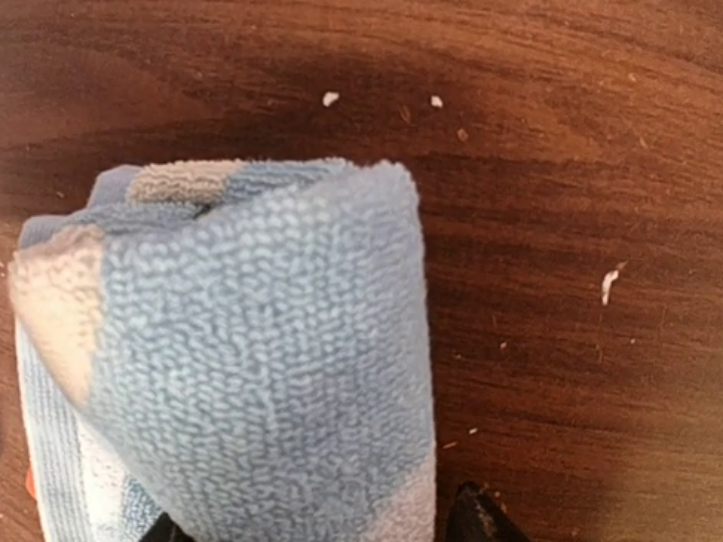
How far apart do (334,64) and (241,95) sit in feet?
0.071

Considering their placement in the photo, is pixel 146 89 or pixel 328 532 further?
pixel 146 89

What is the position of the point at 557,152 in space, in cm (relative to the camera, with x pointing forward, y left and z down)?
(9.0, -3.8, -2.2)

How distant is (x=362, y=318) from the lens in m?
0.066

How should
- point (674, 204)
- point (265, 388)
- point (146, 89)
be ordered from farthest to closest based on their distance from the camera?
point (146, 89) > point (674, 204) > point (265, 388)

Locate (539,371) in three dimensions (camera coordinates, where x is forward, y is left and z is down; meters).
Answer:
(0.096, -0.036, 0.020)

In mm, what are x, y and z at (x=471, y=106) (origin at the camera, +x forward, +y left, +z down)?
(92, -22, -31)

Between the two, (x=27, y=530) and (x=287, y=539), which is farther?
(x=27, y=530)

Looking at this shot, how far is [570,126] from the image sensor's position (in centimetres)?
8.9

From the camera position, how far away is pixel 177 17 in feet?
0.337

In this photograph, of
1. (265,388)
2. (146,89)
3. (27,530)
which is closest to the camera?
(265,388)

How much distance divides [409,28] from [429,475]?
0.084 meters

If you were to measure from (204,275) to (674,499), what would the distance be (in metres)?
0.110

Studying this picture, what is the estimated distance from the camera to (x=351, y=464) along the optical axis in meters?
0.069

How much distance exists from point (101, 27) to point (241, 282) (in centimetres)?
9.6

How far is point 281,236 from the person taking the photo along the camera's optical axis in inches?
2.34

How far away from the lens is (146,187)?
0.096m

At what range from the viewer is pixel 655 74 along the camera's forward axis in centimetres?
8.3

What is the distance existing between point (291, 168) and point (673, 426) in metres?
0.096

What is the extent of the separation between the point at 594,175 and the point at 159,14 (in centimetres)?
10.4

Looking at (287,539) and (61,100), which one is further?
(61,100)

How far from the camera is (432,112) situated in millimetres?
94

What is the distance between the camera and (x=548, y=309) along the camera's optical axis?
0.094 metres
